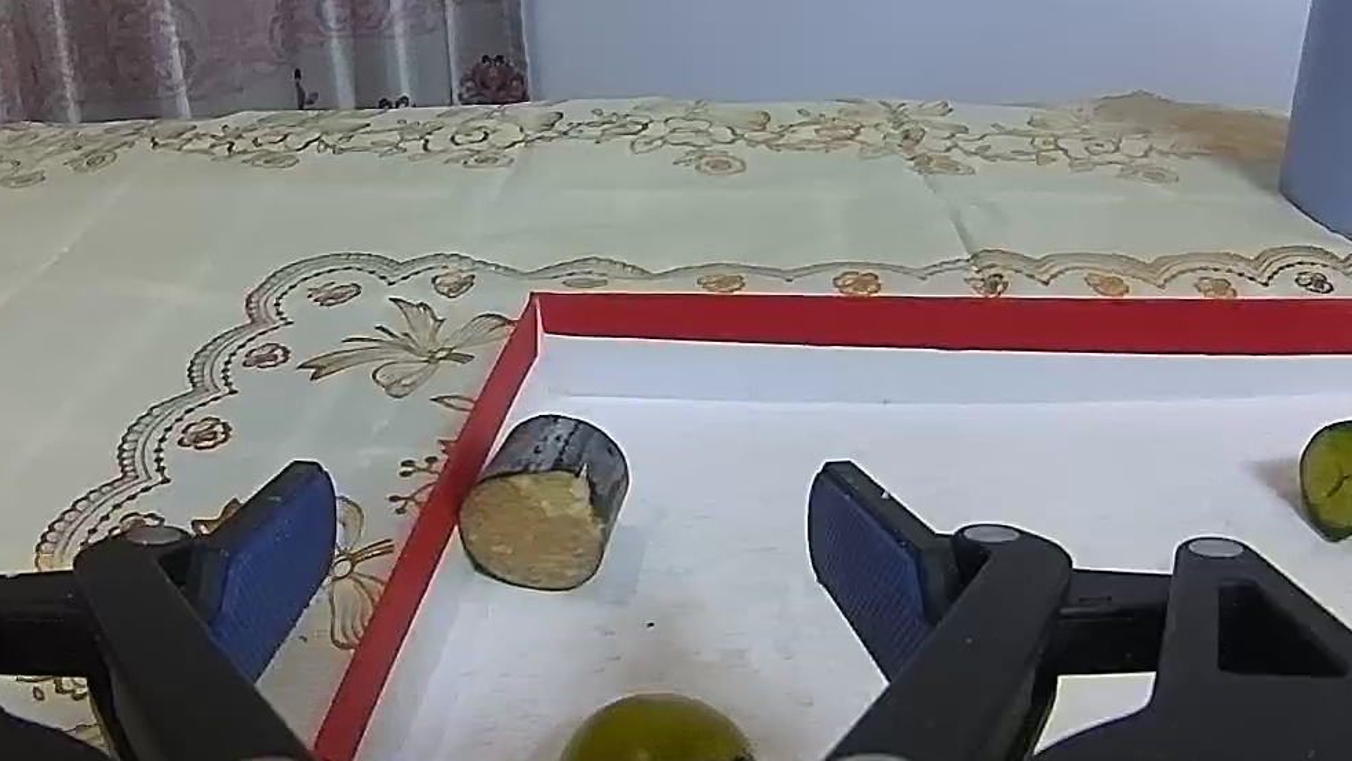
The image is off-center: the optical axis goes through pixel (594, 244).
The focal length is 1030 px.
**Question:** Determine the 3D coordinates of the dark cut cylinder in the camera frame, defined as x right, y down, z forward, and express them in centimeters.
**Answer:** [-0.8, 6.2, 22.4]

